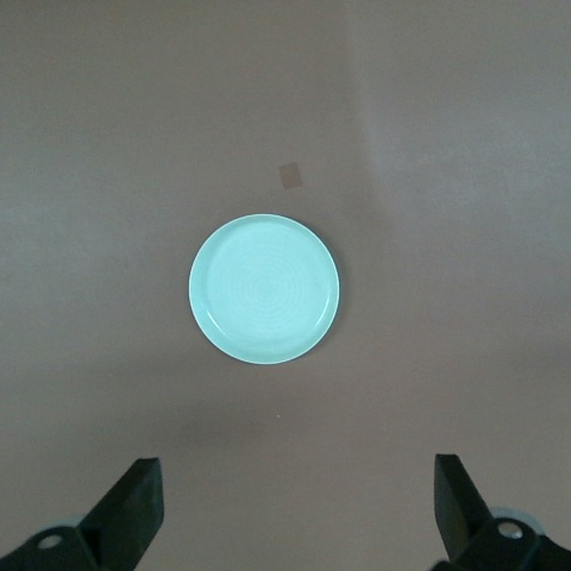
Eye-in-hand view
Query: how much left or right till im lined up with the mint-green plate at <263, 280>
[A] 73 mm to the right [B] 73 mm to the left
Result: [B]
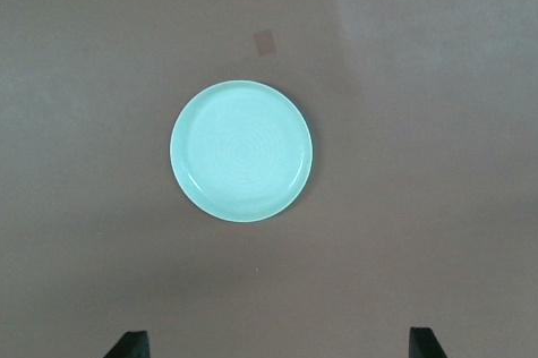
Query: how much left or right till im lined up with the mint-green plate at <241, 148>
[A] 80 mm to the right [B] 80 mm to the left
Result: [B]
